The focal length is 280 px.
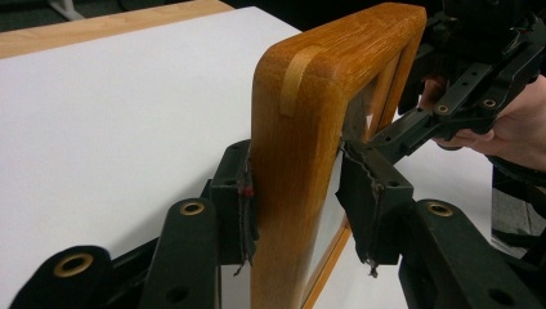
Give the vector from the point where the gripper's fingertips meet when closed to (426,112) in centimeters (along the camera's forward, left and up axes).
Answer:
(4.8, -7.8, 2.6)

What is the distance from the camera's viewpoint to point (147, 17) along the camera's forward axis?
1.512 feet

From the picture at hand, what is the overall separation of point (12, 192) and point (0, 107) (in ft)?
0.319

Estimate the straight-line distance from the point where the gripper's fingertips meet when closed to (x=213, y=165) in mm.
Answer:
162

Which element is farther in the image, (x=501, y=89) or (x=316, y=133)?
(x=501, y=89)

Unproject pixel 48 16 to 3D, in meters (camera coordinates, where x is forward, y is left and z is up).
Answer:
(1.451, 1.176, 0.726)

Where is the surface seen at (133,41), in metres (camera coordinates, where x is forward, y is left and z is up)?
(0.365, 0.184, 0.149)

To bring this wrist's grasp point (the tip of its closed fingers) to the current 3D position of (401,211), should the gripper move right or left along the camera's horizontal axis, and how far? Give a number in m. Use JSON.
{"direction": "right", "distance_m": 0.023}

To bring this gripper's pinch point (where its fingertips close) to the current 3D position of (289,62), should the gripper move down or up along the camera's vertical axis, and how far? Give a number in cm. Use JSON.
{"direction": "up", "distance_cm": 2.4}

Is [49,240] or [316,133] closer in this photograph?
[316,133]

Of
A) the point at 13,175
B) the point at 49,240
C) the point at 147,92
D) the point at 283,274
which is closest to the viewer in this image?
the point at 283,274

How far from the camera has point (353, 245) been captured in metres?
0.240

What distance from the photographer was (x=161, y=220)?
0.210m

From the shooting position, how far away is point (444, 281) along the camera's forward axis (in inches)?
2.01

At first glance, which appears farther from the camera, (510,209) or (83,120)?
(510,209)

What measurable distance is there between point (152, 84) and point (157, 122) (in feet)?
0.216

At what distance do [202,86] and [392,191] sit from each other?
306 mm

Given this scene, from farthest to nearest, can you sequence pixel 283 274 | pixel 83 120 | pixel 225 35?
pixel 225 35 → pixel 83 120 → pixel 283 274

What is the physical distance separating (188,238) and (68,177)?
8.23 inches

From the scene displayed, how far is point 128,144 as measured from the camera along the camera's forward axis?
0.250 metres

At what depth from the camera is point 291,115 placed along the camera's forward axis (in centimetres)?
6.9

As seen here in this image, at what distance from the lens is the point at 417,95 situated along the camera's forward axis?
0.222 m

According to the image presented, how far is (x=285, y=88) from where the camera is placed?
0.067 metres

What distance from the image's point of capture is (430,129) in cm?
16.2

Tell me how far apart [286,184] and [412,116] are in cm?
11.4

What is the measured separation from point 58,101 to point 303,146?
289mm

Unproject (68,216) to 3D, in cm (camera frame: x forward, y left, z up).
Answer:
(19.4, 14.3, -4.3)
